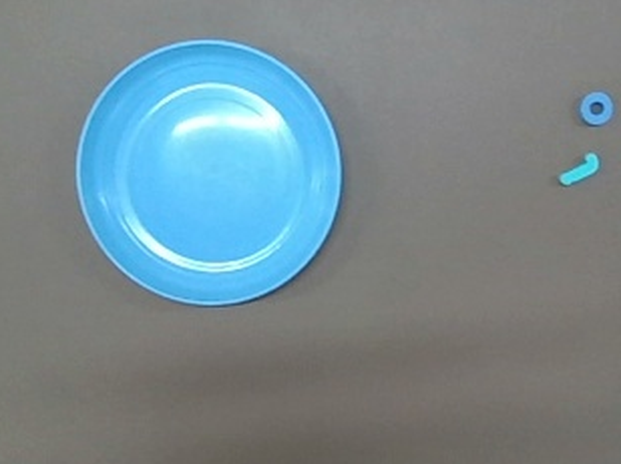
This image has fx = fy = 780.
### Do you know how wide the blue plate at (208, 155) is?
Looks like 19.7 cm.

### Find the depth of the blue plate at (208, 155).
I'd estimate 60.1 cm.

